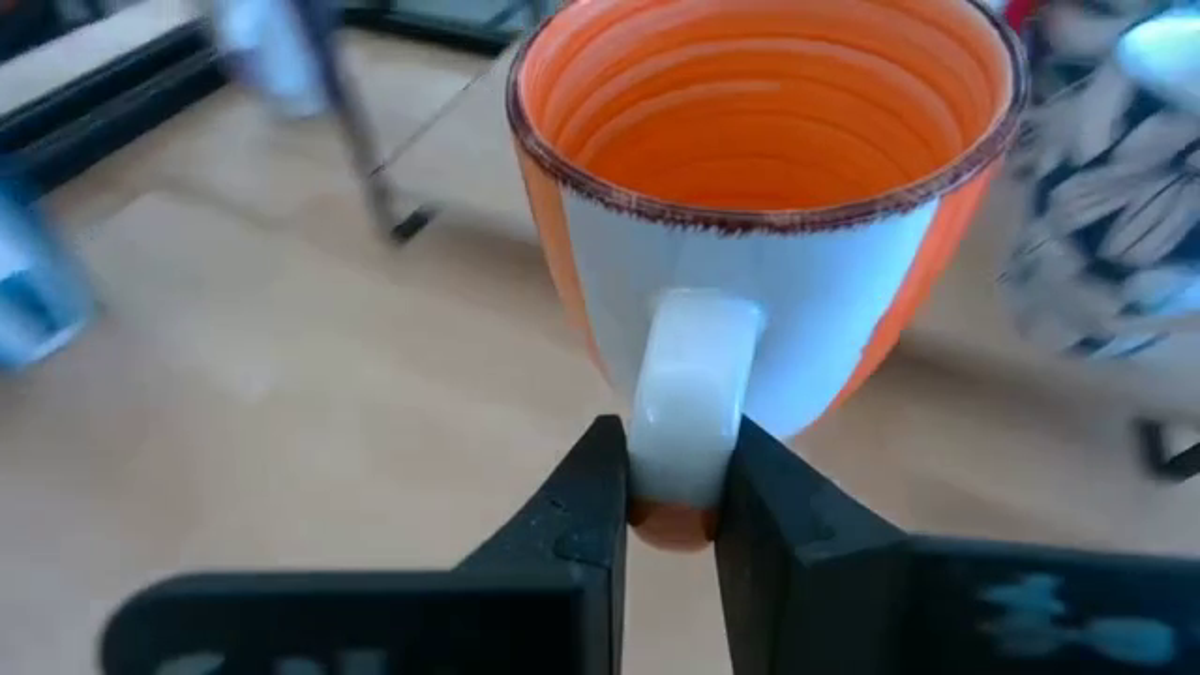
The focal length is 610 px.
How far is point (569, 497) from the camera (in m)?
0.073
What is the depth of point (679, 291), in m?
0.097
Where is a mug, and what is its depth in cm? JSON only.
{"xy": [1101, 270], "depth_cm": 21.6}
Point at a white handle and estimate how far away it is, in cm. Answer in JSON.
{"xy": [705, 329], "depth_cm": 9.3}
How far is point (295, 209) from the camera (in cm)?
38.7
